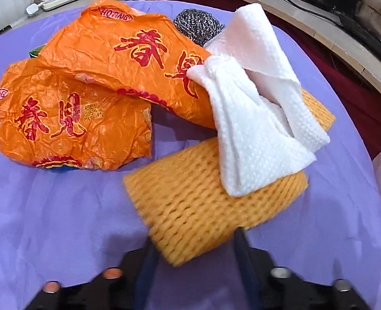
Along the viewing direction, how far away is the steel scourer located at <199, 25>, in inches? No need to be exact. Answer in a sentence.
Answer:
From the viewpoint of this photo, the steel scourer located at <199, 25> is 8 inches away.
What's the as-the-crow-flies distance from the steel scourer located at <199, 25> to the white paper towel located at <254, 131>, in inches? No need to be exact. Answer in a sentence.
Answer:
The vector from the steel scourer located at <199, 25> to the white paper towel located at <254, 131> has a length of 6 inches.
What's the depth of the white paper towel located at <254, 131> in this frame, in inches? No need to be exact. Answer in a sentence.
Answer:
The depth at the white paper towel located at <254, 131> is 5 inches.
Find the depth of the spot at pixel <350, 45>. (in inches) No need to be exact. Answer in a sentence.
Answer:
The depth at the spot at pixel <350, 45> is 13 inches.
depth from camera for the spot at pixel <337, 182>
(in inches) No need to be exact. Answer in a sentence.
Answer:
From the viewpoint of this photo, the spot at pixel <337, 182> is 7 inches away.
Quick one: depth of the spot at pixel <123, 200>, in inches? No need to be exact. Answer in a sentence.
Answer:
Along the camera's viewing axis, the spot at pixel <123, 200> is 5 inches out.
